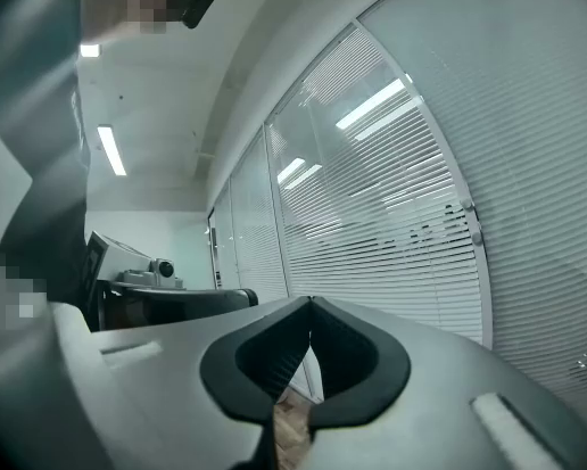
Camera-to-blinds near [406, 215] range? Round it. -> 0.53 metres
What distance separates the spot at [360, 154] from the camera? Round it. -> 0.65 metres
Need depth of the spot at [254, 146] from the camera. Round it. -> 1.48 metres
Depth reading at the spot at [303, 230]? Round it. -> 0.99 metres
